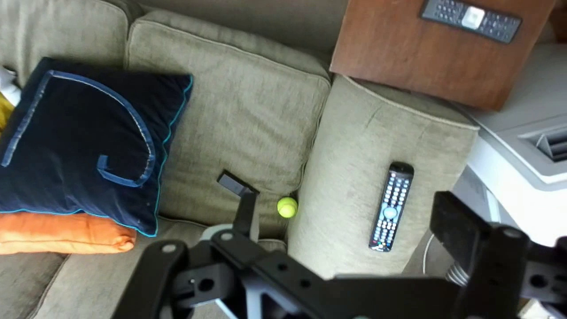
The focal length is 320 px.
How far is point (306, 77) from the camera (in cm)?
88.1
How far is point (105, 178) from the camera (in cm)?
79.9
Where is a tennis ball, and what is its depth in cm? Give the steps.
Position in the image: (288, 208)
Edge pixels: (287, 196), (287, 218)
Span in the image = 218 - 196 = 22 px
True span ~ 6.8 cm
Distance = focal length * true span / span in the image = 320 * 6.8 / 22 = 98.9 cm
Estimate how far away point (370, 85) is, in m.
0.731
